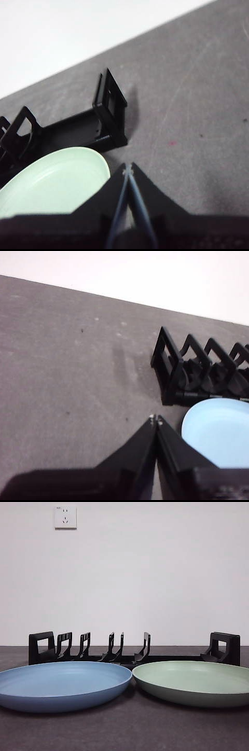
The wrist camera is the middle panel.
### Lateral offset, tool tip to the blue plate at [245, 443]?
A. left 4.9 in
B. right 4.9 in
B

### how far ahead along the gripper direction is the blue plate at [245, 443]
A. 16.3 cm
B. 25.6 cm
A

